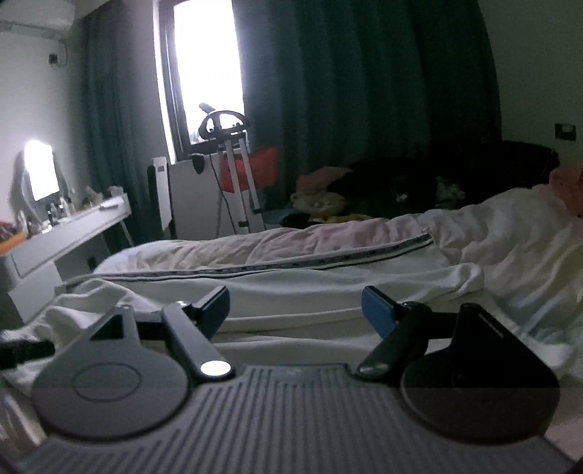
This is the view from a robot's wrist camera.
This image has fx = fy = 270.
(1) What's farther from the viewpoint: the point at <210, 177> or the point at <245, 18>?
Solution: My answer is the point at <210, 177>.
(2) I want the one farther from the camera, the point at <224, 153> or the point at <129, 50>.
Solution: The farther one is the point at <129, 50>.
(3) how far away is the point at <211, 197> from the camera in this shot
Give it in meters.
Solution: 1.80 m or so.
(4) What's the as-the-crow-flies distance from the point at <386, 197> to the point at <210, 177> in meters?
Solution: 1.17 m or so.
(5) what depth is the point at <100, 62> at
Give it in meters.
Solution: Approximately 1.46 m.
(6) how far away is the point at <386, 197> from the camera in this shot
Give it in meters.
Solution: Estimated at 1.16 m.
(7) what's the real distance the point at <129, 50> to the point at <245, 18>
Give it in meters.
Solution: ~1.01 m
